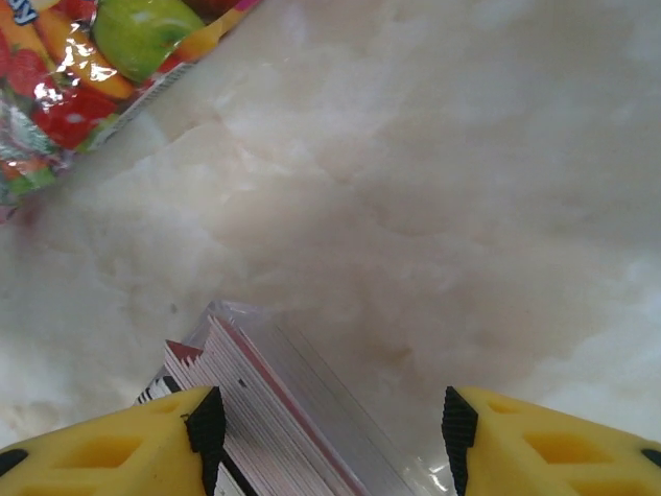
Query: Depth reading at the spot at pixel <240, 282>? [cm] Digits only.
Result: 18.4
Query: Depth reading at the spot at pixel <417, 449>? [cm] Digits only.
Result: 15.8
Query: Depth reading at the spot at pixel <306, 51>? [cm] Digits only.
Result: 16.9
